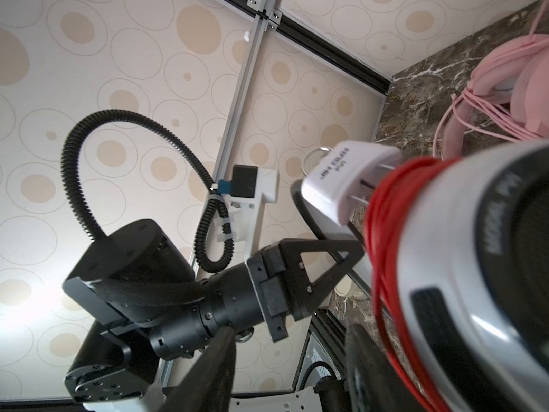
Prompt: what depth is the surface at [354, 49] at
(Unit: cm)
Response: approximately 64.8 centimeters

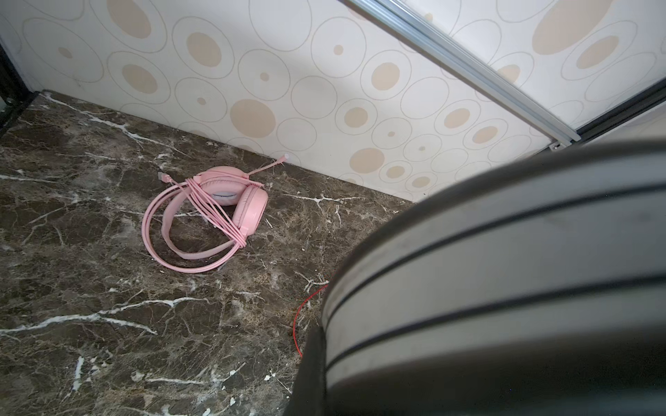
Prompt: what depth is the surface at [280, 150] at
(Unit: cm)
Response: approximately 65.3 centimeters

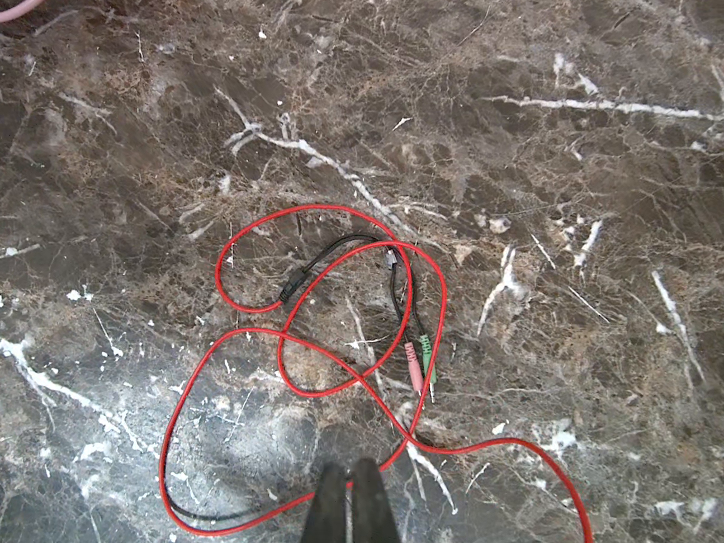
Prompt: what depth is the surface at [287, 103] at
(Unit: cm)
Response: approximately 30.7 centimeters

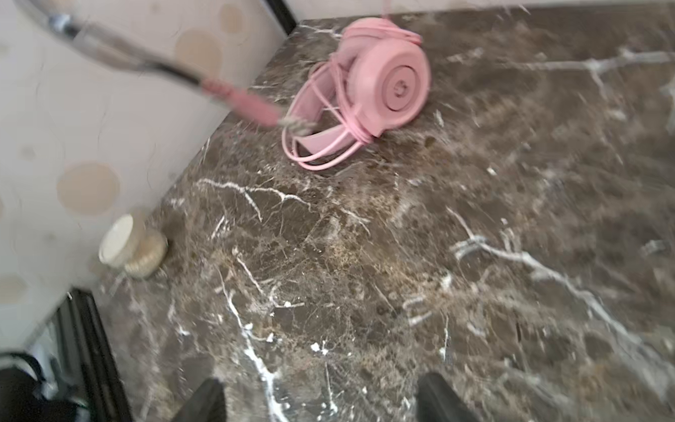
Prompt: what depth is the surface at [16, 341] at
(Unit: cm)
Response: approximately 64.7 centimeters

